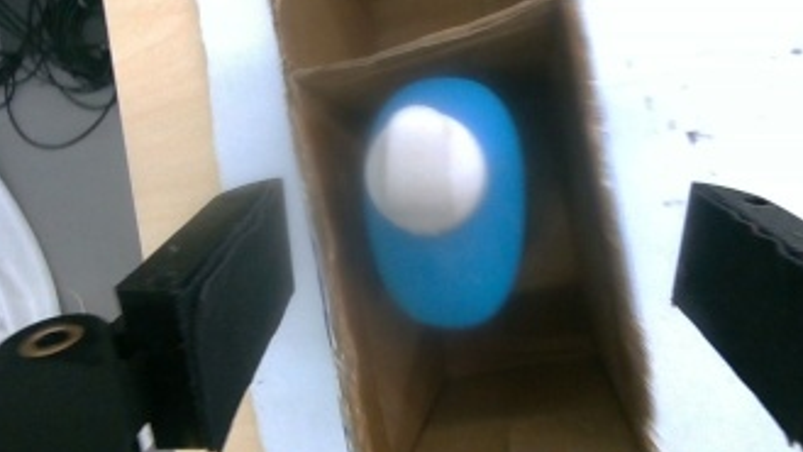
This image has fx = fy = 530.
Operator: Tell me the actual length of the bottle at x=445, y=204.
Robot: 80 mm.
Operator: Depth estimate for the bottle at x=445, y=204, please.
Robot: 138 mm.
